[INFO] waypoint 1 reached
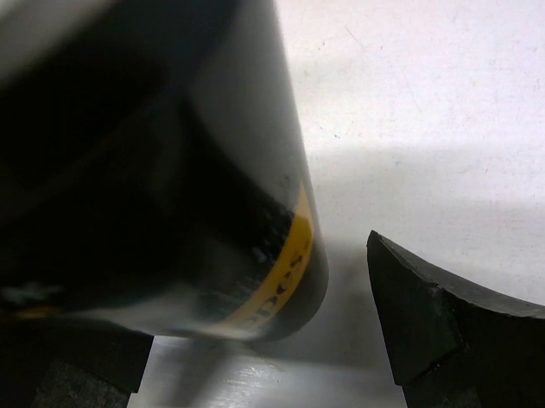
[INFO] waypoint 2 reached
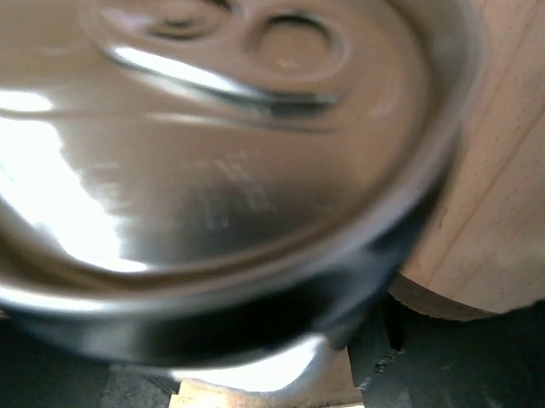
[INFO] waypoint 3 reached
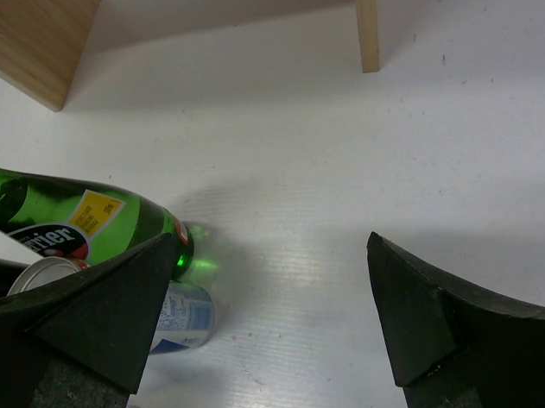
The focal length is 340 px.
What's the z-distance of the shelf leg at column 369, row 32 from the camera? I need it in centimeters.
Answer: The camera is 26.5 centimeters from the shelf leg at column 369, row 32.
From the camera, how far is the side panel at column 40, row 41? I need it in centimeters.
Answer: About 40.3 centimeters.
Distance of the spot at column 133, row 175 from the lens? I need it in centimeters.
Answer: Looks like 35.6 centimeters.
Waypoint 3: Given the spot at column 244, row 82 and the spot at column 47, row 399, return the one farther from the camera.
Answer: Looks like the spot at column 244, row 82.
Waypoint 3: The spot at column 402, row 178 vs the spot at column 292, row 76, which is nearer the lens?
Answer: The spot at column 402, row 178, by the look of it.
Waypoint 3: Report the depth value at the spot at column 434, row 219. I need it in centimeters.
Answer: Depth: 24.8 centimeters.
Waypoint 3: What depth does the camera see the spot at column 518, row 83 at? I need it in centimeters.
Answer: I'd estimate 26.1 centimeters.
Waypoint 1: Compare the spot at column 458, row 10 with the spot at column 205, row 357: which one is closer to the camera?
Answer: The nearer one is the spot at column 205, row 357.
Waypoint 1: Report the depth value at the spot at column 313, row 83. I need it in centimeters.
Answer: I'd estimate 19.7 centimeters.
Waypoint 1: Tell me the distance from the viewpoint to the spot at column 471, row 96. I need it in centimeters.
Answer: Roughly 17.2 centimeters from the viewpoint.
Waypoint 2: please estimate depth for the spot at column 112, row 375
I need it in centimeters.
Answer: 6.1 centimeters, roughly.
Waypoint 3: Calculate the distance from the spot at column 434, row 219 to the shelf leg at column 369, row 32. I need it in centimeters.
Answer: Around 15.5 centimeters, point to point.
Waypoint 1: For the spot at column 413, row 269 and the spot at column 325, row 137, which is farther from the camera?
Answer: The spot at column 325, row 137, by depth.
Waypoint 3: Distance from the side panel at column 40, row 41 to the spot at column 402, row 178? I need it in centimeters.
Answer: Just about 43.7 centimeters.
